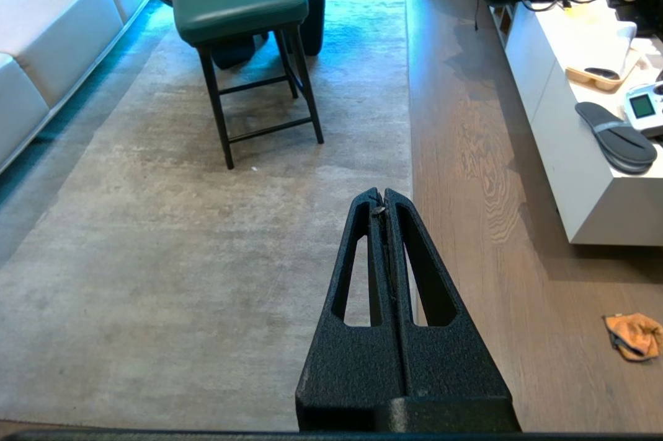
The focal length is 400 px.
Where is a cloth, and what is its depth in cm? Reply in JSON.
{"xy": [635, 336], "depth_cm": 114.0}
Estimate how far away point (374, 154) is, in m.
1.707
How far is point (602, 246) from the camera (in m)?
1.380
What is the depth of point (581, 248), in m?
1.374
